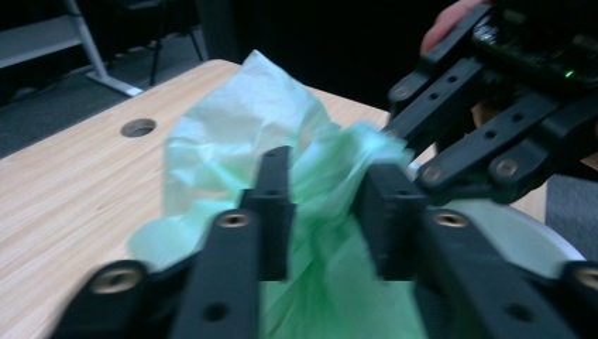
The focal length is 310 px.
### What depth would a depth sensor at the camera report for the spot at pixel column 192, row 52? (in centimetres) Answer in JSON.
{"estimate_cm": 213}

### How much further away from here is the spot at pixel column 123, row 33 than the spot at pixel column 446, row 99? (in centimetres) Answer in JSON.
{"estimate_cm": 192}

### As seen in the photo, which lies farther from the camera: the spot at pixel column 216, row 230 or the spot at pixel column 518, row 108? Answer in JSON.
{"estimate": "spot at pixel column 518, row 108"}

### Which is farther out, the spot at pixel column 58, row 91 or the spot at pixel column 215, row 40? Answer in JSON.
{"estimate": "spot at pixel column 58, row 91"}

